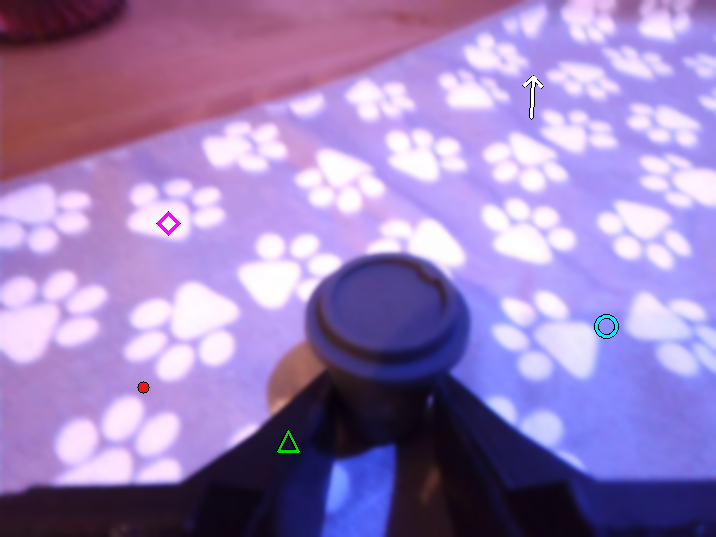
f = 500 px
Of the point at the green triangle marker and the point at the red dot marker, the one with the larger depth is the point at the red dot marker.
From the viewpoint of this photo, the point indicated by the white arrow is 24.9 cm away.
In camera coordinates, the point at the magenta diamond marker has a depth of 17.5 cm.
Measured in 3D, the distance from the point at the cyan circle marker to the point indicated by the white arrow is 14.7 cm.
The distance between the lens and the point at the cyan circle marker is 15.5 cm.
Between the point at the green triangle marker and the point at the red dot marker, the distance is 6.3 cm.
